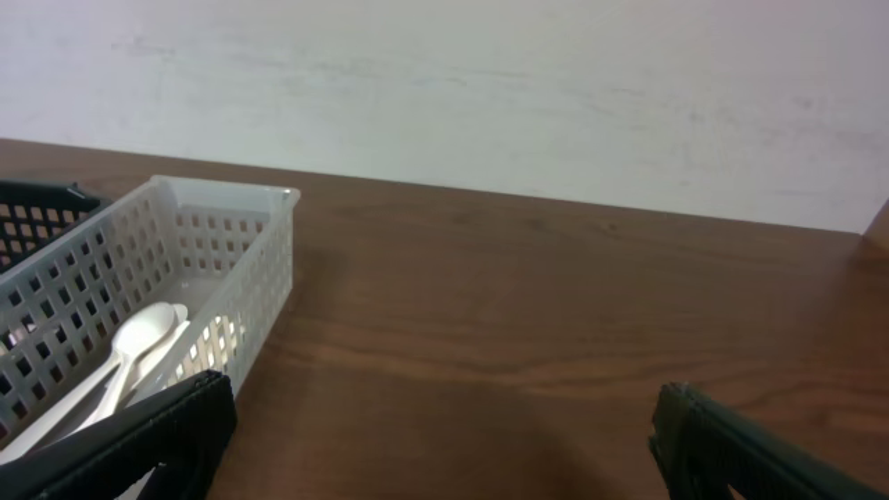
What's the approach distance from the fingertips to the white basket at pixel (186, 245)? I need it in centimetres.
27.5 cm
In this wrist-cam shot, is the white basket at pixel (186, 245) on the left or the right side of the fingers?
left
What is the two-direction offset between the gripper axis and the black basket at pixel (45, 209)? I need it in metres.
left: 0.295 m and down: 0.040 m
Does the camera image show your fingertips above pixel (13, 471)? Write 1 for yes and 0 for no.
1
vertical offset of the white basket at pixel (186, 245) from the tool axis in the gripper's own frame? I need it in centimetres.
down: 8.5 cm
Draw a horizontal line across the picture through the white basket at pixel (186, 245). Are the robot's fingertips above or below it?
below
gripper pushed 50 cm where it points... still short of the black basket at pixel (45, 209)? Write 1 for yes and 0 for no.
0
